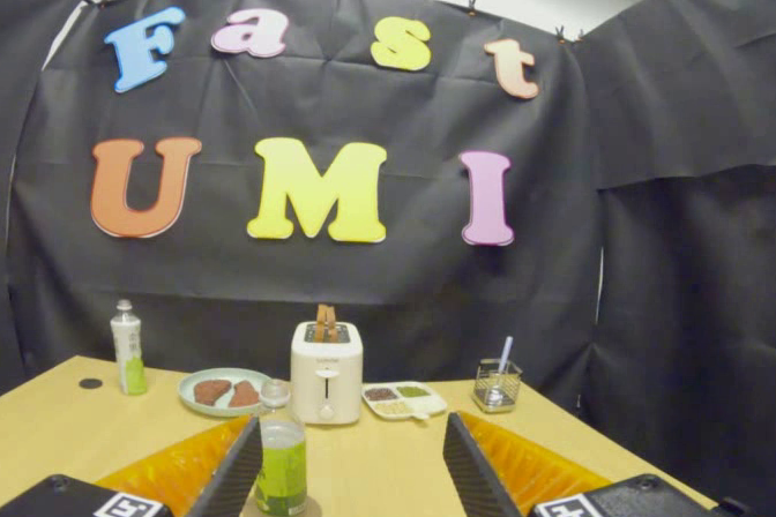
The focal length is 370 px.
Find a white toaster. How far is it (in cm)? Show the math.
Position in the image: (327, 365)
Edges: (291, 371), (362, 374)
Size in pixels = sqrt((362 - 291)**2 + (374 - 371)**2) = 71 px
Actual size ~ 11.9 cm
Distance from the camera = focal length * actual size / size in pixels = 370 * 11.9 / 71 = 62.0 cm
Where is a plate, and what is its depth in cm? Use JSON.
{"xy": [229, 373], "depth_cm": 79.2}
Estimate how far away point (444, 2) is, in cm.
95.8
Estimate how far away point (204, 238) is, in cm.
86.2
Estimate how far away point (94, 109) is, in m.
0.769
